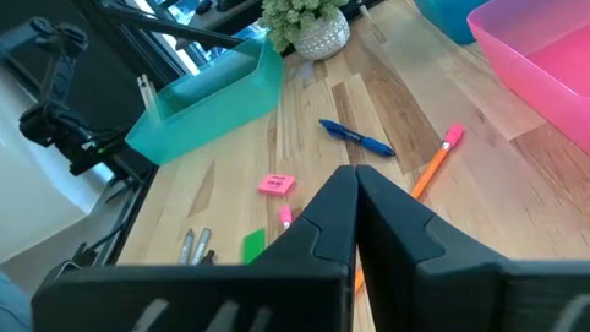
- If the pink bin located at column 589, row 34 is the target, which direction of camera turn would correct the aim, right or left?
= right
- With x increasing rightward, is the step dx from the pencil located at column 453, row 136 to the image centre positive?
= no
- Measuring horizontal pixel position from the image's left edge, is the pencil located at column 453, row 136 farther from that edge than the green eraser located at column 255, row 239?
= yes
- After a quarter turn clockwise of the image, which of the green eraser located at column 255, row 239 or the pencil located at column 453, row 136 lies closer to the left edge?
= the green eraser
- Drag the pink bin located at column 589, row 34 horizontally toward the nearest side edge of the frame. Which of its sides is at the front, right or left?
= right
